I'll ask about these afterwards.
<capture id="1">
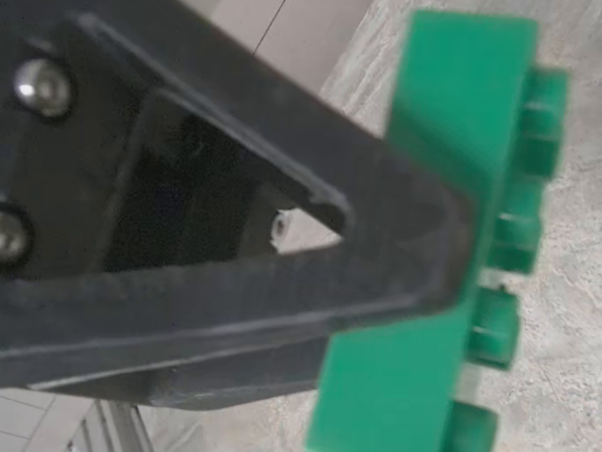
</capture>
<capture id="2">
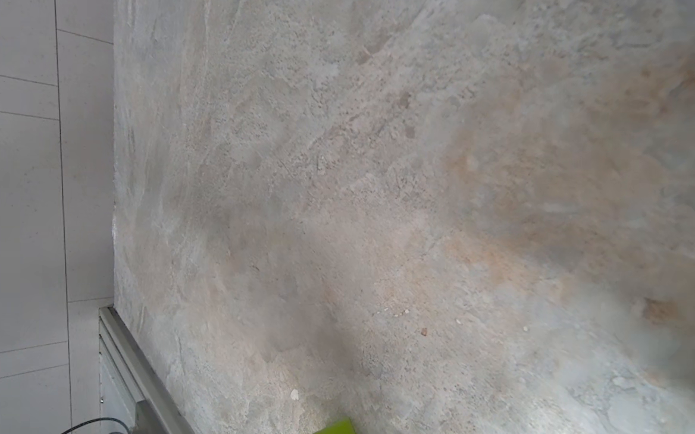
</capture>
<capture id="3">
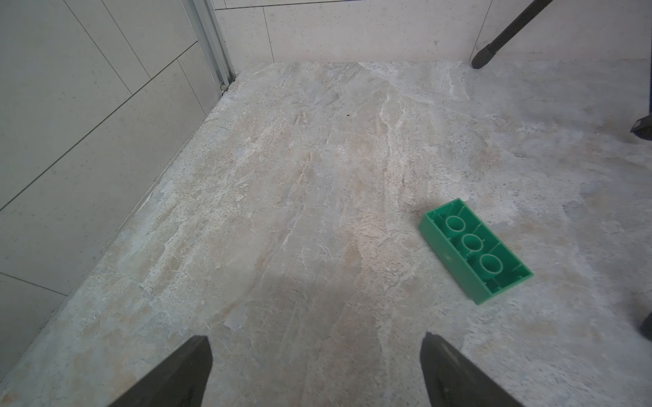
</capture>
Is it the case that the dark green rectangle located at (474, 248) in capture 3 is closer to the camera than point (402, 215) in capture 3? yes
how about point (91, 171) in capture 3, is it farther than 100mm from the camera yes
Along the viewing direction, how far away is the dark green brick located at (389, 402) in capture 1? About 78mm from the camera.
